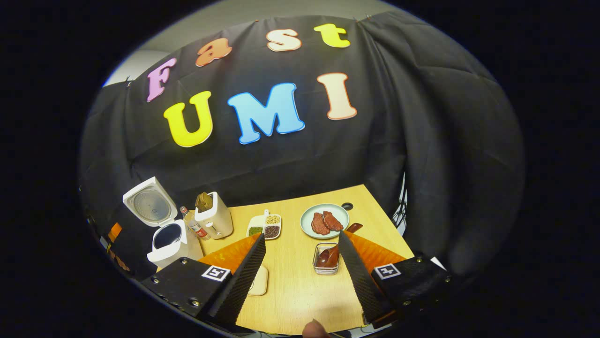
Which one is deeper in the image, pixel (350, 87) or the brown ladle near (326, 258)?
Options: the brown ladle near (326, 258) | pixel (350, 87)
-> pixel (350, 87)
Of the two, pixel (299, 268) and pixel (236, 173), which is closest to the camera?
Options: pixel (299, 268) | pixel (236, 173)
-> pixel (299, 268)
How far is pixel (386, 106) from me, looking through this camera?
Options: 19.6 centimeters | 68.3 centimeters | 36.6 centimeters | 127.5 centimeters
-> 68.3 centimeters
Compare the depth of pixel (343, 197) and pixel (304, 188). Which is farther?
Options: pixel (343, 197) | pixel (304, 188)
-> pixel (304, 188)
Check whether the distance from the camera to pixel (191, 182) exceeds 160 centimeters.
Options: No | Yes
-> No
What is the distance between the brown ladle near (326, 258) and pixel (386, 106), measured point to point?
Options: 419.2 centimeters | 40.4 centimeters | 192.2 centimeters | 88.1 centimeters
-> 88.1 centimeters
